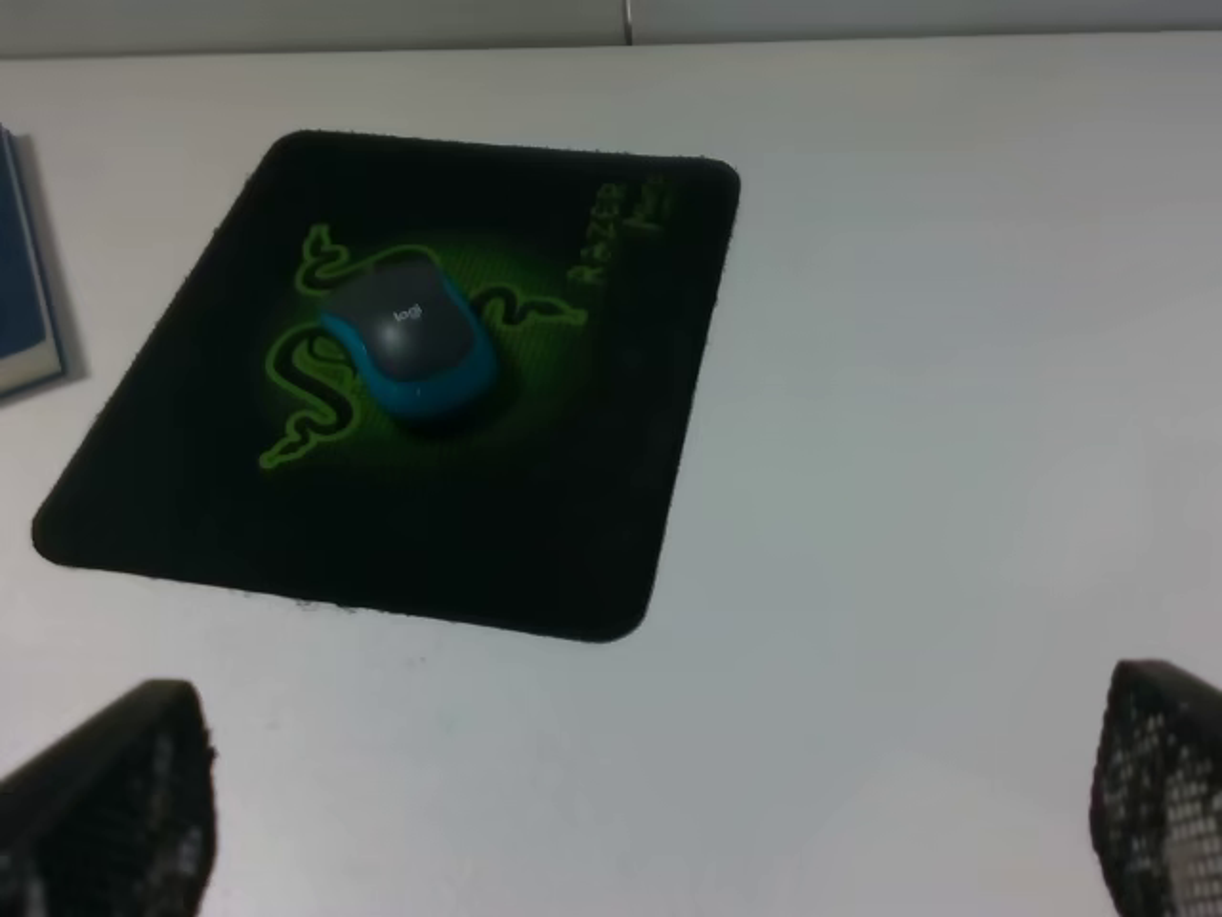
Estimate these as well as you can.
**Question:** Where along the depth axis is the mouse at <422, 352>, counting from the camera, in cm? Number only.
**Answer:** 46.4

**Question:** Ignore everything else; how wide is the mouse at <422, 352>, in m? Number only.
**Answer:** 0.053

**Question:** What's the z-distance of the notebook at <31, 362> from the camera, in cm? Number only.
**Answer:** 51.0

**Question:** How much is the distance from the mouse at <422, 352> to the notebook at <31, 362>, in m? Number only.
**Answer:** 0.182

